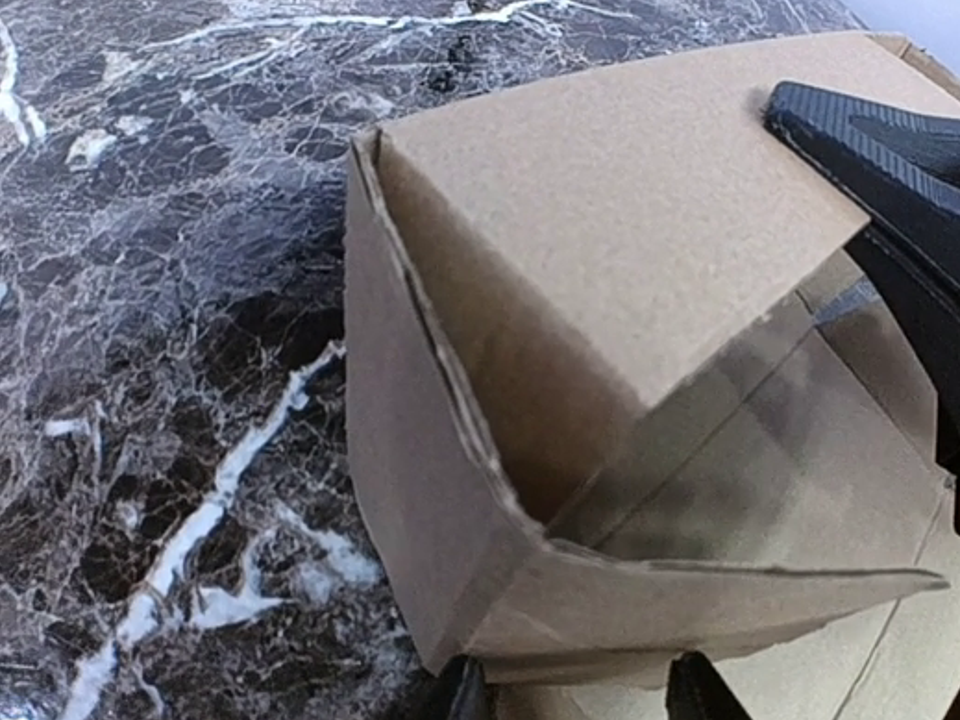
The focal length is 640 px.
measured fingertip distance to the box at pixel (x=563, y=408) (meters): 0.05
